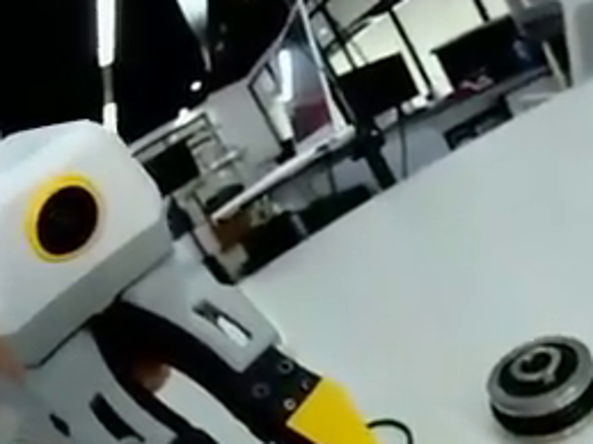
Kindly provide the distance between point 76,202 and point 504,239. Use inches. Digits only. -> 11.7
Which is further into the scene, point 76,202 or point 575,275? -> point 575,275
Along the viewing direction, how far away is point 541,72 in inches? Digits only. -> 86.0
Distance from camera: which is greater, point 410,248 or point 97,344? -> point 410,248
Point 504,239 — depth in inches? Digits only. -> 13.3
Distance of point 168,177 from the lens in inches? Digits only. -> 142.2
